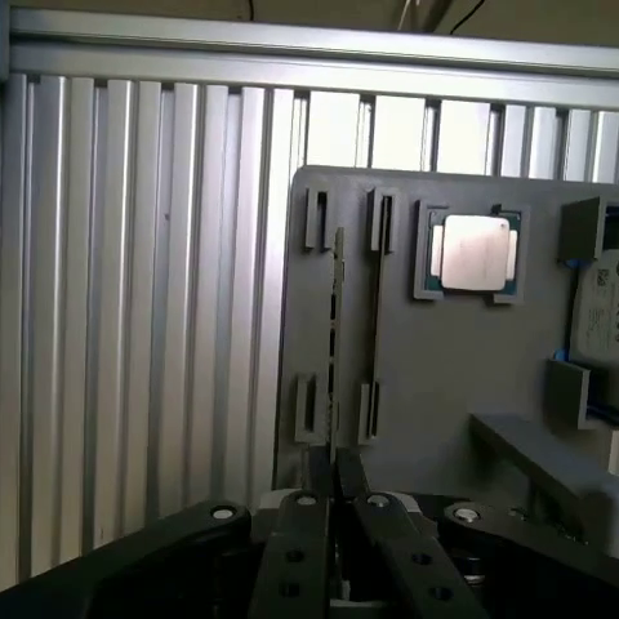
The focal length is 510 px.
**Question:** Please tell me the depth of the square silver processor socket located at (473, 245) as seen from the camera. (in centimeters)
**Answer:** 28.8 cm.

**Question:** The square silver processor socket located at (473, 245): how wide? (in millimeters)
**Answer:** 49 mm.

